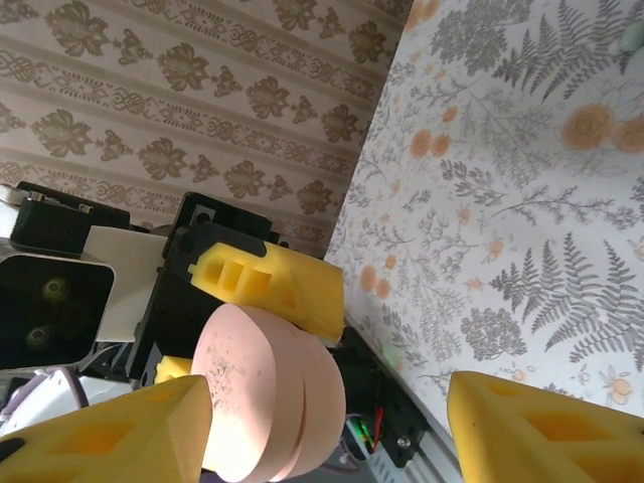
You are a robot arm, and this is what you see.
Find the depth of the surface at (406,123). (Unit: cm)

56.1 centimetres

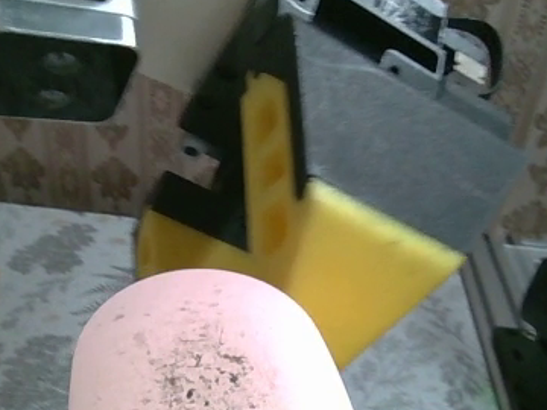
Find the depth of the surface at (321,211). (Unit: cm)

10.5 centimetres

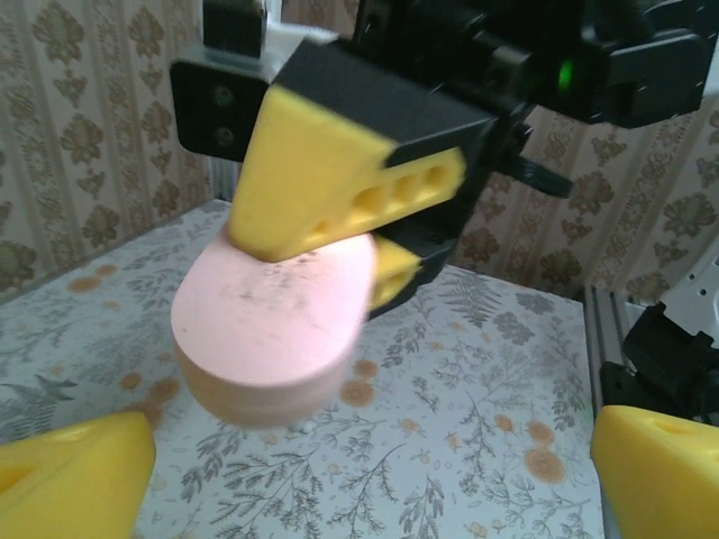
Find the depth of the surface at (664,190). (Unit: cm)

64.4 centimetres

